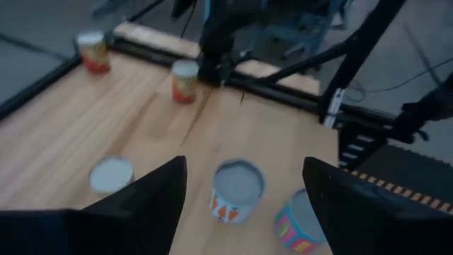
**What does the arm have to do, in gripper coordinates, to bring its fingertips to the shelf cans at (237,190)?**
right 0.001 m, then down 0.109 m, then forward 0.139 m

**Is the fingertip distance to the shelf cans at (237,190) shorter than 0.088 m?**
no

